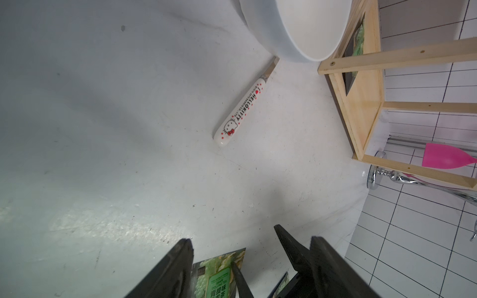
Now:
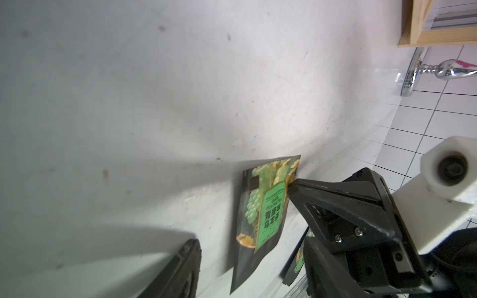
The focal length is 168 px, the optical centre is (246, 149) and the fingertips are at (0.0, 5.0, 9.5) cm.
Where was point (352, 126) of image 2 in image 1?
[319, 206]
